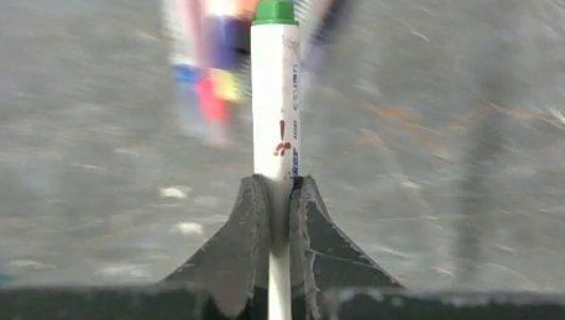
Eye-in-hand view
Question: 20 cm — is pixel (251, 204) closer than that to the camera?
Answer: yep

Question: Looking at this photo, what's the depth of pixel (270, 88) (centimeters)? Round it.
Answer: 13 cm

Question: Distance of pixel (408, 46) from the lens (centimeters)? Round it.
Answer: 28 cm

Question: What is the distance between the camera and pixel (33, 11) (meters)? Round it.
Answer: 0.40 m

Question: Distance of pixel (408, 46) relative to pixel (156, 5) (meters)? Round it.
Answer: 0.17 m

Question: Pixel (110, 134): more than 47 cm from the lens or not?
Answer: nope

